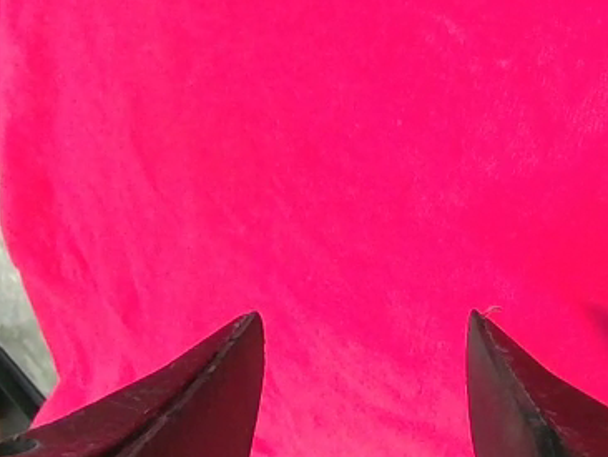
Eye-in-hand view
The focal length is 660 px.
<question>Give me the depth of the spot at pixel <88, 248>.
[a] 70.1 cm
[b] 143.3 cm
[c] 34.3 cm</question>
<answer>[c]</answer>
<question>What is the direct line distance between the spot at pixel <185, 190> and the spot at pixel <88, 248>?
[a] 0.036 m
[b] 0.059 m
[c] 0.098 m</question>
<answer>[c]</answer>
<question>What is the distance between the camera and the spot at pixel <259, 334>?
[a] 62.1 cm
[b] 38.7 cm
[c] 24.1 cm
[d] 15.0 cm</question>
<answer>[d]</answer>
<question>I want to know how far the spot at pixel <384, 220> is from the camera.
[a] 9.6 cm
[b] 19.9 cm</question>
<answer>[b]</answer>
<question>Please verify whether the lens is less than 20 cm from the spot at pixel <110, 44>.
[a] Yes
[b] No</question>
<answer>[b]</answer>
